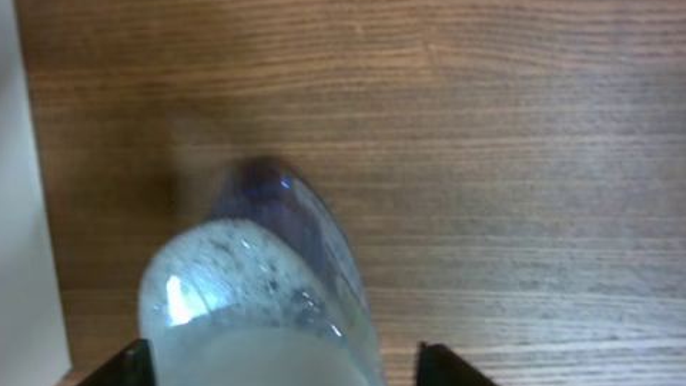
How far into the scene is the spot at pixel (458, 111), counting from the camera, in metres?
It's 0.192 m away.

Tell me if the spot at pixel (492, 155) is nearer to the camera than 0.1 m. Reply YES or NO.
NO

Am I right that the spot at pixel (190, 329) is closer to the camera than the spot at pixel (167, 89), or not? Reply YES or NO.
YES

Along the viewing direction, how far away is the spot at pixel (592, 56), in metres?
Close to 0.191 m.

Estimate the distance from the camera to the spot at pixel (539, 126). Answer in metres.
It's 0.196 m away.

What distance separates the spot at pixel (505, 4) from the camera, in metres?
The spot at pixel (505, 4) sits about 0.184 m away.

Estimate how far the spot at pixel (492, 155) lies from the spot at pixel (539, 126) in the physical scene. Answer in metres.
About 0.022 m apart.

